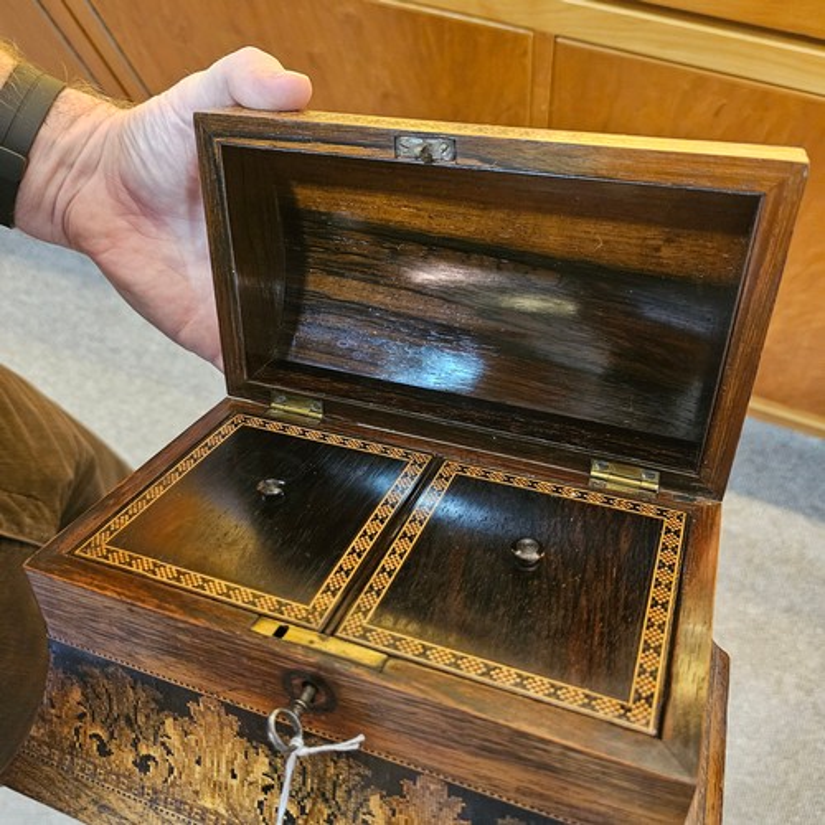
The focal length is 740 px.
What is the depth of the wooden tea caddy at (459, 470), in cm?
27.5
